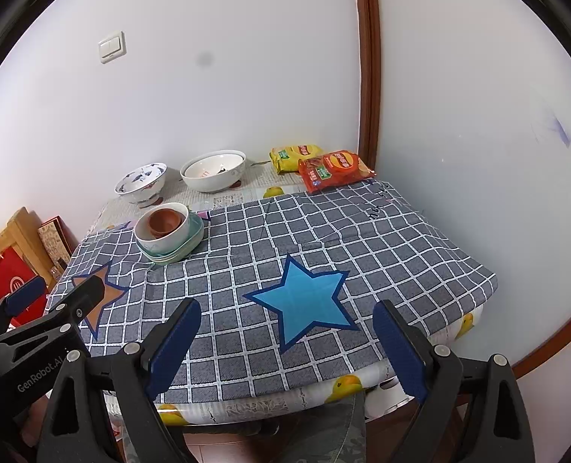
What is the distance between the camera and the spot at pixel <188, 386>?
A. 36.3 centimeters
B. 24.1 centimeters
B
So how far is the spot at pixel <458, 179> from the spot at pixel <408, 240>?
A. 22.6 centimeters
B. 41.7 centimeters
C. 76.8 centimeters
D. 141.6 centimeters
A
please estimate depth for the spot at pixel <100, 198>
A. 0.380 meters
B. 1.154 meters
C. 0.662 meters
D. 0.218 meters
C
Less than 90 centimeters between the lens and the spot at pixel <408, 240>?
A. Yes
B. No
A
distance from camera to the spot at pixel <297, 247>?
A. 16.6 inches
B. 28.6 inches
A
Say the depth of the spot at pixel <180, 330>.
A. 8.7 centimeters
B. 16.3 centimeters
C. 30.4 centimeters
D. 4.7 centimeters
A
